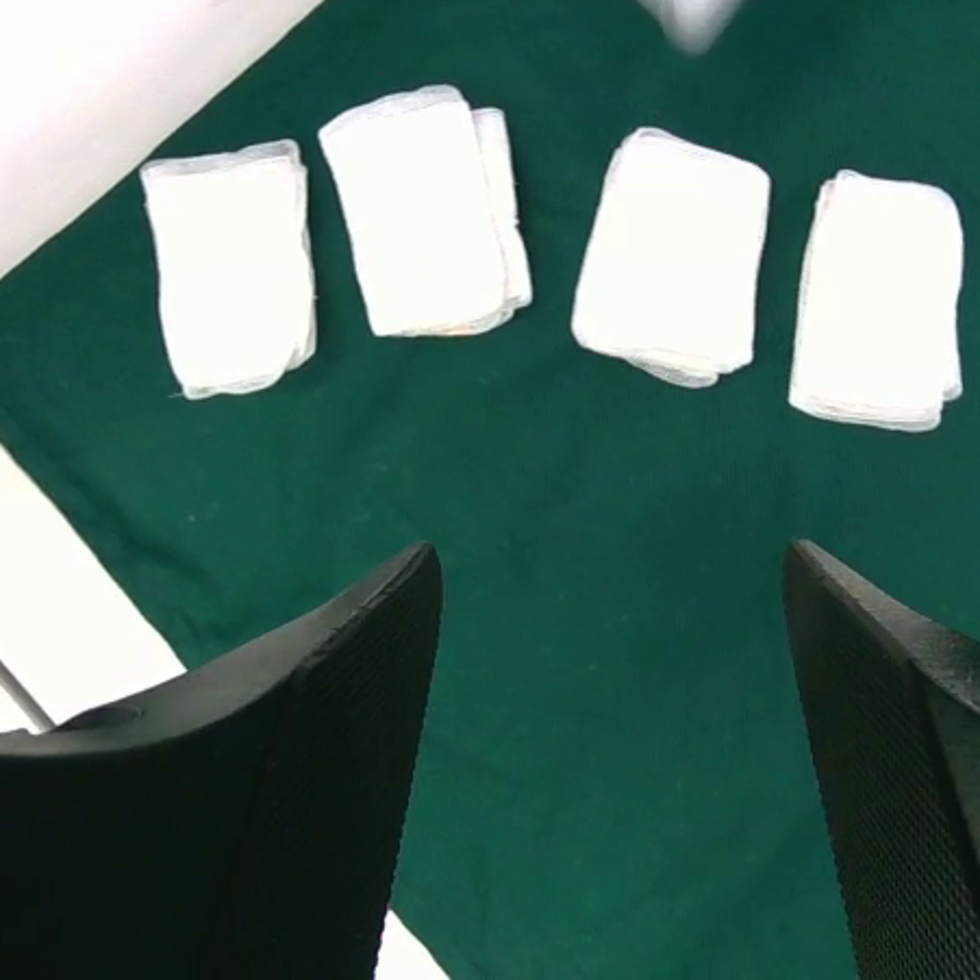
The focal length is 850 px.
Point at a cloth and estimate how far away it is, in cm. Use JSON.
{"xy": [876, 350], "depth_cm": 25.9}
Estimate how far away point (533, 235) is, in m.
0.273
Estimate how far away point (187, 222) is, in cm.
26.2
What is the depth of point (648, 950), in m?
0.273
